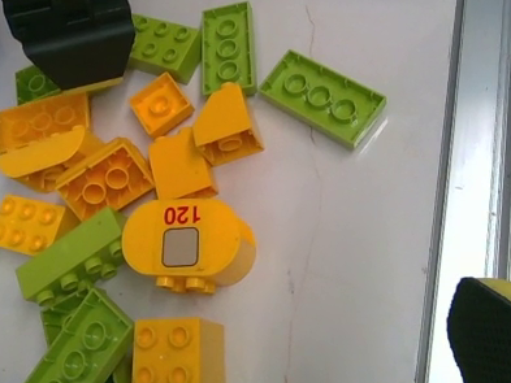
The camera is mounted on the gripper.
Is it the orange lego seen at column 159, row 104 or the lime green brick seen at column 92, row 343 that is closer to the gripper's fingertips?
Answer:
lime green brick
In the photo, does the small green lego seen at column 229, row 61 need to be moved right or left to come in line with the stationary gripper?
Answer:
left
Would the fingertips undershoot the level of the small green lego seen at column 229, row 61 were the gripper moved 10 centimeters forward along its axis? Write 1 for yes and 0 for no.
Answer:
1
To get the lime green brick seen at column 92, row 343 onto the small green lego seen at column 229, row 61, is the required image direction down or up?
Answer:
up
